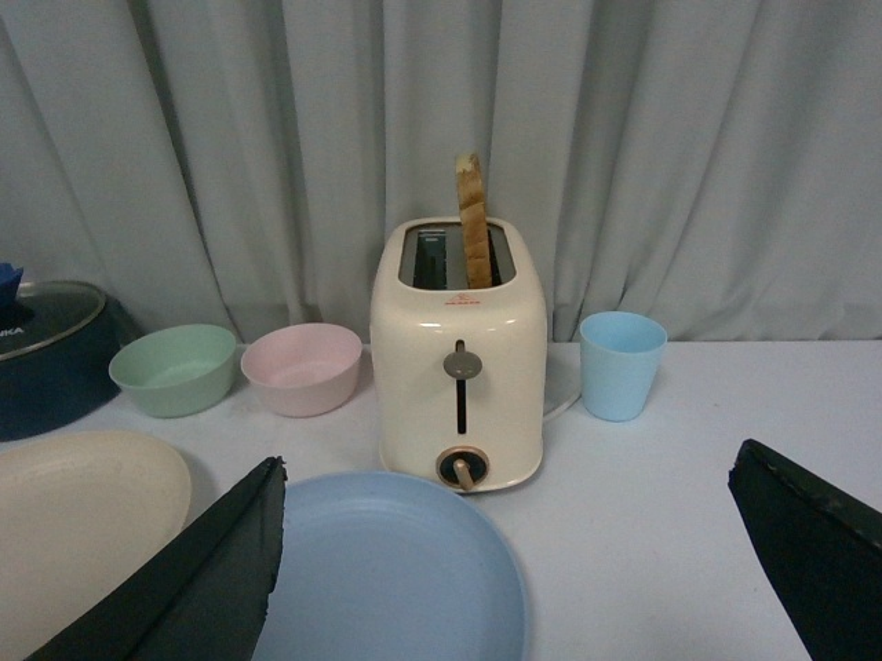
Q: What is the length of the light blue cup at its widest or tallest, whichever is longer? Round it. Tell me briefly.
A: Approximately 10 centimeters.
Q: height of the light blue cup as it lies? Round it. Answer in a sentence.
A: It stands 8 centimeters high.
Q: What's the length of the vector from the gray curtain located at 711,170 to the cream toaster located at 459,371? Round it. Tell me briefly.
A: Roughly 33 centimeters.
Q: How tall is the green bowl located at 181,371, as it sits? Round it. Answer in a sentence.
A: Its top is 4 centimeters up.
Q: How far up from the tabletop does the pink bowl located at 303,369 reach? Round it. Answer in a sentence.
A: Its top is 5 centimeters up.
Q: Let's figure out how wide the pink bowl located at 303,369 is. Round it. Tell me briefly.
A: 11 centimeters wide.
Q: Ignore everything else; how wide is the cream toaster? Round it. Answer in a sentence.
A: My estimate is 12 centimeters.
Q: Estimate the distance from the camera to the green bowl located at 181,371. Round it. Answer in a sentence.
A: The depth is 59 centimeters.
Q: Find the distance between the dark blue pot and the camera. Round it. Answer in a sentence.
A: The depth is 50 centimeters.
